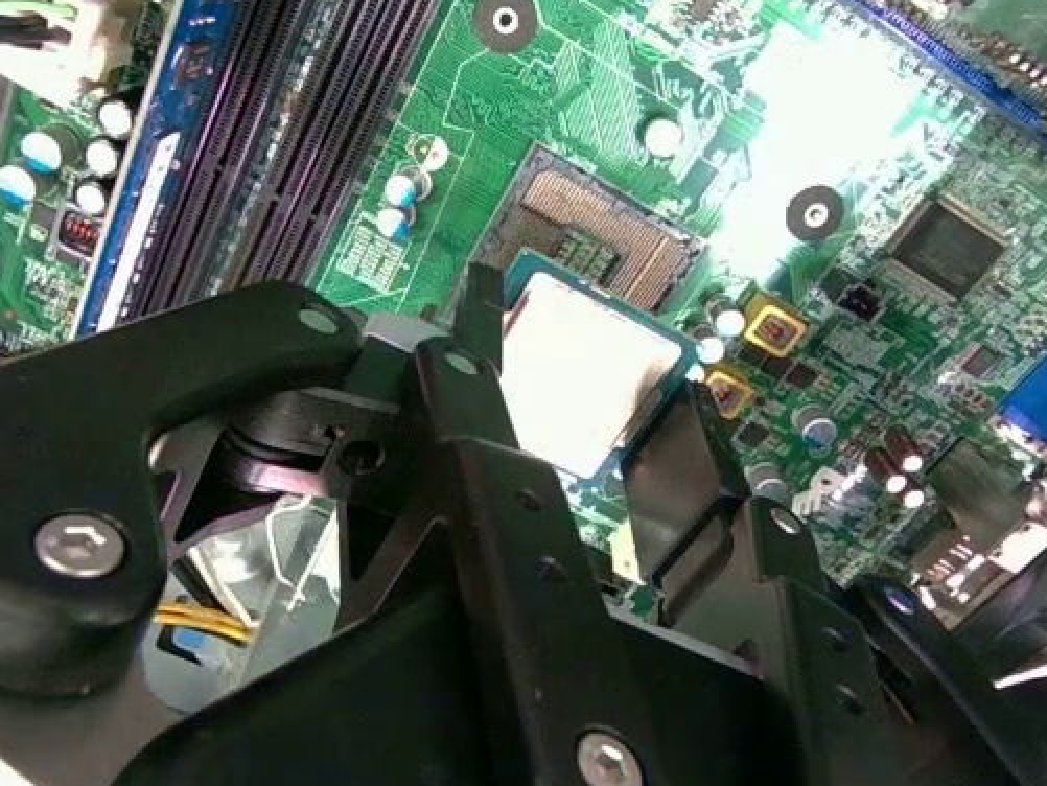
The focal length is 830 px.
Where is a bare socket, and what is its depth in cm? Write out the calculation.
Location: (607, 216)
Edges: (502, 200), (676, 292)
Apparent size = sqrt((676 - 502)**2 + (292 - 200)**2) = 197 px
Real size ~ 4.3 cm
Distance = focal length * real size / apparent size = 830 * 4.3 / 197 = 18.1 cm
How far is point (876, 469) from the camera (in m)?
0.20
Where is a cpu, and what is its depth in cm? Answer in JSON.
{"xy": [584, 366], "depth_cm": 14.6}
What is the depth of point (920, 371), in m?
0.19
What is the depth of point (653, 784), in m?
0.06
